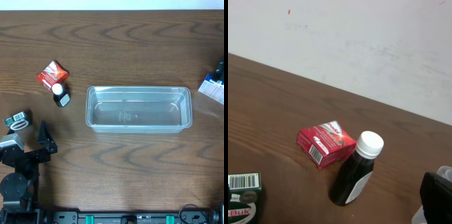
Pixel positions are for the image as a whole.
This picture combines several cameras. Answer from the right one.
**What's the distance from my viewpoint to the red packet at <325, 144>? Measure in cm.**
32.9 centimeters.

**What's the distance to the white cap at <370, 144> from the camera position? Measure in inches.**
9.7 inches.

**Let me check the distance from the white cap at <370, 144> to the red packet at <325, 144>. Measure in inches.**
4.1 inches.

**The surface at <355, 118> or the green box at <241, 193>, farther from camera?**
The surface at <355, 118>.

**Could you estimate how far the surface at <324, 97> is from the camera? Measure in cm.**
56.1 centimeters.

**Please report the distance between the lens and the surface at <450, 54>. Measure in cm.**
56.4 centimeters.

